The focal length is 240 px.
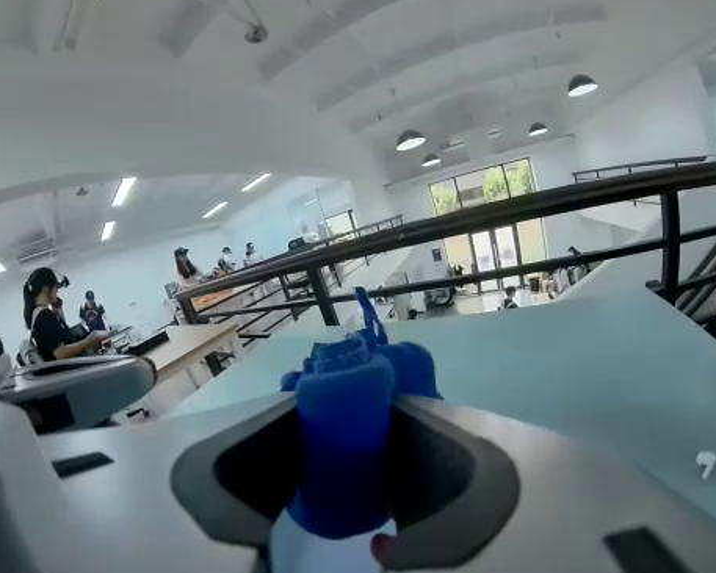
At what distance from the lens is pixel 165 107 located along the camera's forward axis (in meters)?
1.575

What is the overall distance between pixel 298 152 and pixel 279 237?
282.8 cm

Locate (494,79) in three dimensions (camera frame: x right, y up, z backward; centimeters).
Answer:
(299.1, 433.0, -352.6)

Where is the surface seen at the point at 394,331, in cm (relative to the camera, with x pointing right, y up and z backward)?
(10.4, -12.9, -67.2)

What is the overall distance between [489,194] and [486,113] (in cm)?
224.8

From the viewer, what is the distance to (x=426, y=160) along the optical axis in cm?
576.1

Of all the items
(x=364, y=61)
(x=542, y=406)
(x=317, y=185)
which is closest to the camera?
(x=542, y=406)

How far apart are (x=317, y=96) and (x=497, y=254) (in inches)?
258.79

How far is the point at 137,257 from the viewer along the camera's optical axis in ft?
13.071

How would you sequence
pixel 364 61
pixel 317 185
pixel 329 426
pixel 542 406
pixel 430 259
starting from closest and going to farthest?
pixel 329 426
pixel 542 406
pixel 364 61
pixel 317 185
pixel 430 259

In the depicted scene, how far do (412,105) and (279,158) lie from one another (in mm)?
3440

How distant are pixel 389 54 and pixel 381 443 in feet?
15.219

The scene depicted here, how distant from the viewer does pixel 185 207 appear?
188.06 inches

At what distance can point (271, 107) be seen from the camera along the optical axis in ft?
9.737

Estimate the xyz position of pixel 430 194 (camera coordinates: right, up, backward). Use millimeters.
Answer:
(2162, 2693, -6512)

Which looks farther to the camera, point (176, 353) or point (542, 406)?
point (176, 353)

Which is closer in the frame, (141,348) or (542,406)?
(542,406)

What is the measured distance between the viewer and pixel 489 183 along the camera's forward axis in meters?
5.877

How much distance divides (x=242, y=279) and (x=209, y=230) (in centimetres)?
580.1

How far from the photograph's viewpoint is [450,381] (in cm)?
41.2

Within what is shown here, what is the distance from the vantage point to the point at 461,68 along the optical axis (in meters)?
3.229

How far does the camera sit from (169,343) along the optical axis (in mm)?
1142

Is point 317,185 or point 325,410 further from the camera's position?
point 317,185
